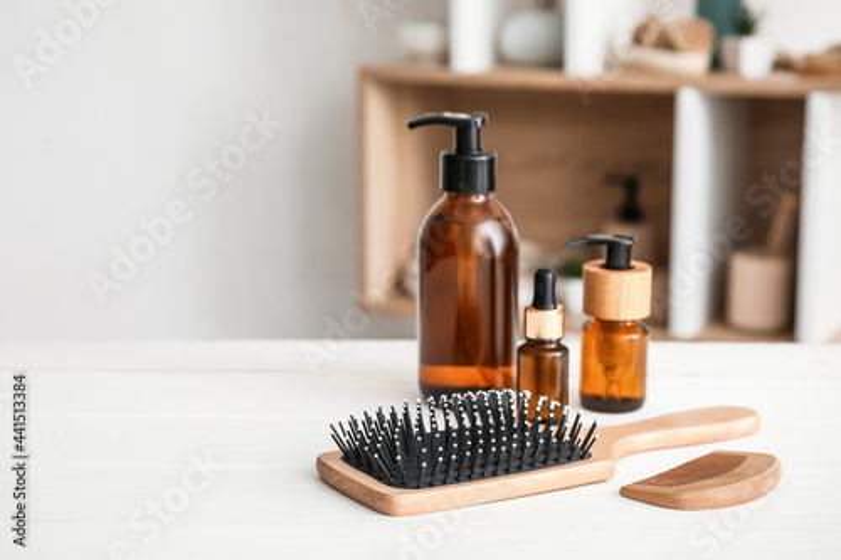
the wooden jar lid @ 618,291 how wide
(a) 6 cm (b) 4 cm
b
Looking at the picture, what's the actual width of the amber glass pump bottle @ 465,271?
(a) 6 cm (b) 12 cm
a
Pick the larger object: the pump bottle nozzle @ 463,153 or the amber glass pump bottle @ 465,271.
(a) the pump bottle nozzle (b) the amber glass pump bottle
b
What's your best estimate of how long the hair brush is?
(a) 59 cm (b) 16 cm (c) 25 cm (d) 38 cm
c
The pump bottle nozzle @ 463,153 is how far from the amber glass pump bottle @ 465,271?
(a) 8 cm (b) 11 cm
a
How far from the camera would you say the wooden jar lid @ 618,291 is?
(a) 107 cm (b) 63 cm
a
